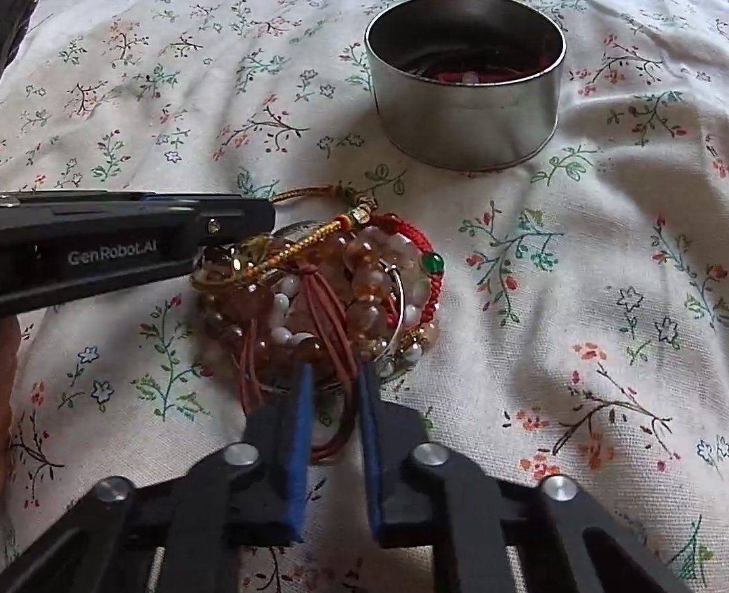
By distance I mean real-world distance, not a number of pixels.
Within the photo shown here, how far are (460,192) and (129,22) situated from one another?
43.4 cm

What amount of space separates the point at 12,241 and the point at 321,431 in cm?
10.0

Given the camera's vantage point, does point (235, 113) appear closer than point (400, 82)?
No

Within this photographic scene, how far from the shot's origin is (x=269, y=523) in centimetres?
6.4

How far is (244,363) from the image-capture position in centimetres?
13.5

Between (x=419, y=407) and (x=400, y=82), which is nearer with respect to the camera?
(x=419, y=407)

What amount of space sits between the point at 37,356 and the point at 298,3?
347 millimetres

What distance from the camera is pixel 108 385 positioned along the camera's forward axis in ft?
0.427

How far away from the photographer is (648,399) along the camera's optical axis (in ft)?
0.346

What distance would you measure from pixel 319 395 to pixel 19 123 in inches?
15.67

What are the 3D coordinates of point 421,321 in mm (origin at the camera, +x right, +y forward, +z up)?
(19, 138, -8)

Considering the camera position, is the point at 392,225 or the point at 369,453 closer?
the point at 369,453

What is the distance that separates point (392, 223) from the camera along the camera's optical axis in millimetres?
157

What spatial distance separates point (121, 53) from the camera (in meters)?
0.327

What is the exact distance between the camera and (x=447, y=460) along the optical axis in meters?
0.079

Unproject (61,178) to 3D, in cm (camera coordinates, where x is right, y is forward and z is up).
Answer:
(-22.7, 24.3, 8.7)

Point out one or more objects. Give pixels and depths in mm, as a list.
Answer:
- flowered bedspread (638, 307): 125 mm
- round metal tin (466, 90): 147 mm

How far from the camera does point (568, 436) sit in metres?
0.102
